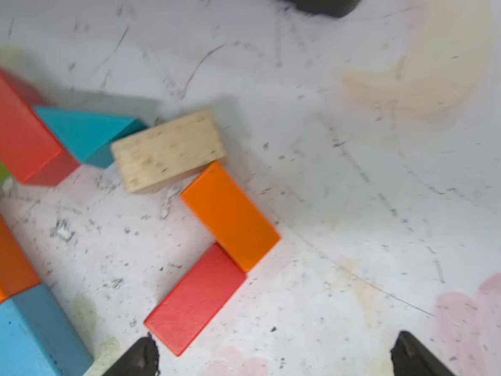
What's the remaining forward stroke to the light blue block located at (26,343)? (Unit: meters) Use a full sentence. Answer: Only counting the approach direction, the light blue block located at (26,343) is forward of the fingertip plane by 0.038 meters.
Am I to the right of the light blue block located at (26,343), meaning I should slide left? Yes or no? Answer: Yes
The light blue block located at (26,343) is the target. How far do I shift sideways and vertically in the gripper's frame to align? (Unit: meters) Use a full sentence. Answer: The sideways and vertical offset from the gripper's axis to the light blue block located at (26,343) is 0.134 meters to the left and 0.049 meters down.
